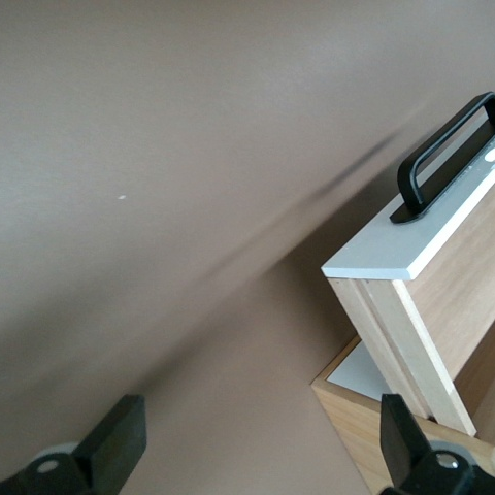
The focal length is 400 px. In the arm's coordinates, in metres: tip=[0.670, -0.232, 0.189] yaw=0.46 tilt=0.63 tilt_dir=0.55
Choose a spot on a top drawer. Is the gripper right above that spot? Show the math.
Top drawer: at (472, 268)
Spot straight below the gripper: (135, 325)
Gap right in the image: about 0.305 m
Gap up in the image: about 0.032 m
Image right, in the arm's axes = (cos(yaw), sin(yaw)) = (cos(0.46), sin(0.46)) = (0.896, 0.444)
Image up, in the arm's axes = (-sin(yaw), cos(yaw)) = (-0.444, 0.896)
Move = gap right * image right + gap up * image up = 0.305 * (0.896, 0.444) + 0.032 * (-0.444, 0.896) = (0.259, 0.164) m
Goal = tip + move = (0.670, -0.232) + (0.259, 0.164) = (0.929, -0.068) m
Distance to move = sqrt(0.259^2 + 0.164^2) = 0.307 m
Lined up (within 0.02 m)? 0.307 >= 0.02, so no
